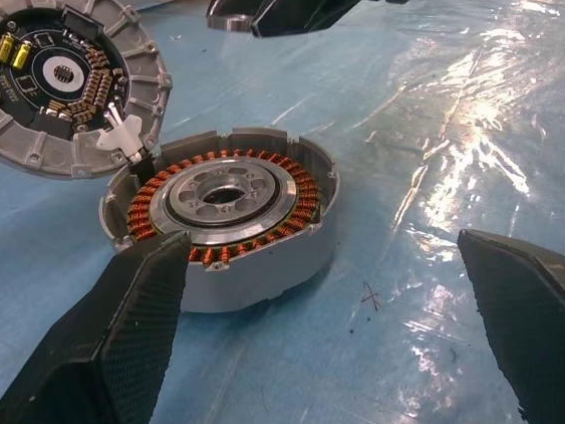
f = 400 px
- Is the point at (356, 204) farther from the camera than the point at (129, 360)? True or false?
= True
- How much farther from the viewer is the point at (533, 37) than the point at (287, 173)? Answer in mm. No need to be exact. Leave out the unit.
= 238
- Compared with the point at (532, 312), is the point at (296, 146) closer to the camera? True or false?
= False
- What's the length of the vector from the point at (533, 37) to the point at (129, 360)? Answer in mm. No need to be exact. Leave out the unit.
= 490
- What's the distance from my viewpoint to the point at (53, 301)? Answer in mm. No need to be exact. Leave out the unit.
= 157
